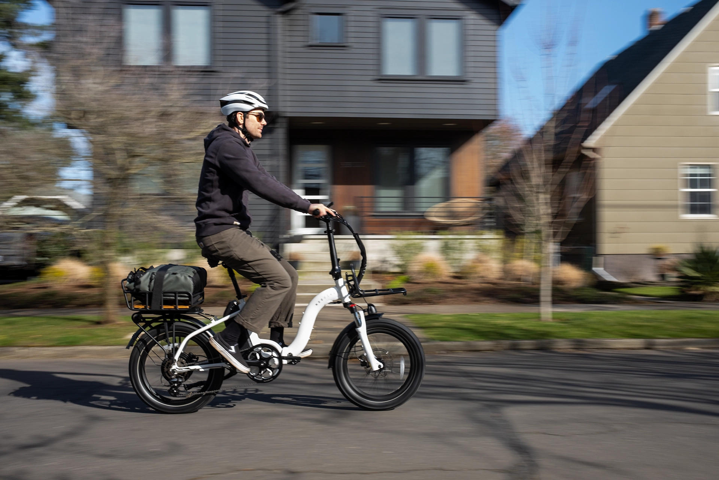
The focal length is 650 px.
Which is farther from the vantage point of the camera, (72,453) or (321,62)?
(321,62)

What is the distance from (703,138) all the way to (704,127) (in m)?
0.30

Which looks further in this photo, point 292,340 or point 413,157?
point 413,157

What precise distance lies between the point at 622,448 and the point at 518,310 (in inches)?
285

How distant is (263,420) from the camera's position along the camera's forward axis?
4559 mm

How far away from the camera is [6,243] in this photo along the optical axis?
628 inches

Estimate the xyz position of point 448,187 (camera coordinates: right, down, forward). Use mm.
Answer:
(2551, -1509, 18547)

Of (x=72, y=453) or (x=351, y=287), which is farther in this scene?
(x=351, y=287)

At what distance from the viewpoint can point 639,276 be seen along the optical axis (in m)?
18.1

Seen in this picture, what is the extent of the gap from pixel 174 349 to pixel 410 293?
27.7 feet

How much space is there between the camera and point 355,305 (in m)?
4.75

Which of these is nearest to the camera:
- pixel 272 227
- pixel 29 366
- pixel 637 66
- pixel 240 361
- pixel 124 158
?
pixel 240 361

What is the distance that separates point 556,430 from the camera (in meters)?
4.27

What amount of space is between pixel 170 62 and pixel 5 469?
32.8 feet

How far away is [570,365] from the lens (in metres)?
6.69

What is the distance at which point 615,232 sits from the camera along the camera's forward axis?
18.2m

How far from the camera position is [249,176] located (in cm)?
448

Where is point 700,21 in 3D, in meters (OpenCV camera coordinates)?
(9.84, -6.29, 18.64)

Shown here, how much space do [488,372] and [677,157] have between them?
15.0 meters

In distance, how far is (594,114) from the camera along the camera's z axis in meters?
16.9

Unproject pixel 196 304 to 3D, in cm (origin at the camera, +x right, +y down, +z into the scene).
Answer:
(-118, 47, 470)

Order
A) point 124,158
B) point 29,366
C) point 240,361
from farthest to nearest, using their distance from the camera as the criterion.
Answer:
point 124,158 > point 29,366 > point 240,361

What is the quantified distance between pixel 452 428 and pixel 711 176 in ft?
57.4
